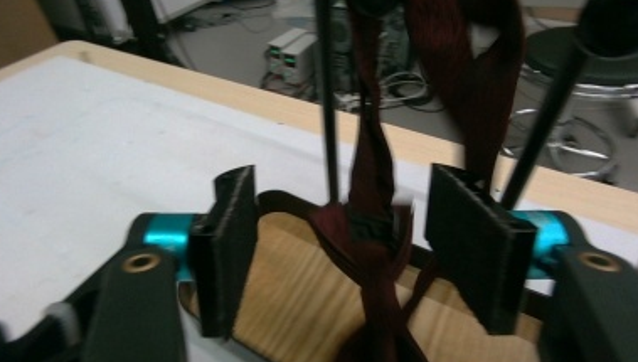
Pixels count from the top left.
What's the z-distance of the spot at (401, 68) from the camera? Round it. around 166 centimetres
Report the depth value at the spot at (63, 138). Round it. around 36 centimetres
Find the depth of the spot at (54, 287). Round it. around 24 centimetres
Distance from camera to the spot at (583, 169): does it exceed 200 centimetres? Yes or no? no
